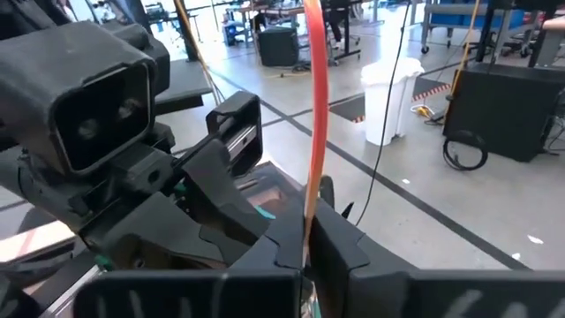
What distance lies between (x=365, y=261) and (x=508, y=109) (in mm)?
2307

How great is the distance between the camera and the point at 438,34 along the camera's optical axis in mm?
4681

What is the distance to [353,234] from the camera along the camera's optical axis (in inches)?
2.96

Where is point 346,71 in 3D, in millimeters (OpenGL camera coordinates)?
(922, 1227, -3952)

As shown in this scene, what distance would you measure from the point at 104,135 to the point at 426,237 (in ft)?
5.483

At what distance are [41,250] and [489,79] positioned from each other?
2305 mm

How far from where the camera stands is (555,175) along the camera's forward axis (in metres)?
1.778

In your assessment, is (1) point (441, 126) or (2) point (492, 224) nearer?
(2) point (492, 224)

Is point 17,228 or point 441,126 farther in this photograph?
point 441,126

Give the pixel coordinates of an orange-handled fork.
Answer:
(318, 105)

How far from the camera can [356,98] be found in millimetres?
3163

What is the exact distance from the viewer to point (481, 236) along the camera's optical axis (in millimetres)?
1462

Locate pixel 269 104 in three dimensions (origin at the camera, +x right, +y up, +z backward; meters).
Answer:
(-0.120, 0.646, -3.311)

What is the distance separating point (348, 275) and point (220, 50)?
6.080m

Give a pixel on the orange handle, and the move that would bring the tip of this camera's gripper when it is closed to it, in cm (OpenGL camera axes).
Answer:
(311, 208), offset (0.0, 0.3, 1.7)

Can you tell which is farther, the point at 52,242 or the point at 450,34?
the point at 450,34

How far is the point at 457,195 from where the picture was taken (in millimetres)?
1732

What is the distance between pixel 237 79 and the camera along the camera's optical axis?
14.042 ft

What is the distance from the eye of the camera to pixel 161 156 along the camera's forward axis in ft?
0.478
